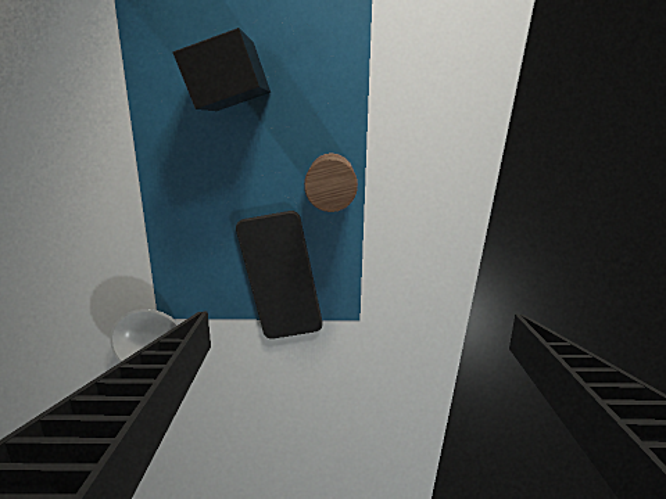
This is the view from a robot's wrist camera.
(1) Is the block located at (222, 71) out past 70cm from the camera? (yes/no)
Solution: no
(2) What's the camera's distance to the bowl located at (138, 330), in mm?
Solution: 493mm, roughly.
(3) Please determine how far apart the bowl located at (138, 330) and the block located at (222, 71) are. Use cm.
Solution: Best guess: 33.1cm.
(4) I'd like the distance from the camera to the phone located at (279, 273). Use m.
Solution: The camera is 0.465m from the phone located at (279, 273).
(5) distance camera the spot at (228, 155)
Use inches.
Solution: Its depth is about 17.0in.
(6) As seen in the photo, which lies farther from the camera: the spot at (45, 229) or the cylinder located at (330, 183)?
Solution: The more distant is the spot at (45, 229).
